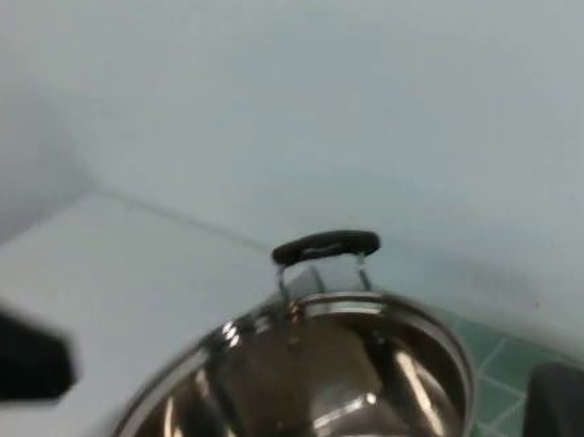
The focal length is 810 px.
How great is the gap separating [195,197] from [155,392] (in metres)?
0.428

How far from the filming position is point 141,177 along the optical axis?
3.336 feet

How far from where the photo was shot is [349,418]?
57.6cm

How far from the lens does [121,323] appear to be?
0.879 meters

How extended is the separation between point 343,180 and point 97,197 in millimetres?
575

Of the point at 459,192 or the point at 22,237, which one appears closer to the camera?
the point at 459,192

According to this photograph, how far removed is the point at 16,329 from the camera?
24.5 cm

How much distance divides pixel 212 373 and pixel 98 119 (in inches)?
20.84

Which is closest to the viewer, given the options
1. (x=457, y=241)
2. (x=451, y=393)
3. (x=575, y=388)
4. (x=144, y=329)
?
(x=575, y=388)

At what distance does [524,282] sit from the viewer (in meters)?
0.625

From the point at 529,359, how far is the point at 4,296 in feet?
2.180

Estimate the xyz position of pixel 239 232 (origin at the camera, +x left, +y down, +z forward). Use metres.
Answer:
(0.059, 0.016, 0.921)

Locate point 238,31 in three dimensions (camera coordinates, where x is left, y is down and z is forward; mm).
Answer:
(47, -163, 704)

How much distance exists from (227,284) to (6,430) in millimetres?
262

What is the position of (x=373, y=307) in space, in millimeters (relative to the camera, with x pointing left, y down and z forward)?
(-54, 59, 542)

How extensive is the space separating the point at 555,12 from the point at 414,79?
0.129 m

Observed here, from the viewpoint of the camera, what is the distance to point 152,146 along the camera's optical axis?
3.109ft

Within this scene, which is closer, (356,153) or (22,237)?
(356,153)

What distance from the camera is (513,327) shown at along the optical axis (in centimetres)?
66.6

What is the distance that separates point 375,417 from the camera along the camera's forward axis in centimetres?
56.6

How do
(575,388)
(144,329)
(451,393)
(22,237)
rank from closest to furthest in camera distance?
(575,388), (451,393), (144,329), (22,237)

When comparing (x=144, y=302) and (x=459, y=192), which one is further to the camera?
(x=144, y=302)

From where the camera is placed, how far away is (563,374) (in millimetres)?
110
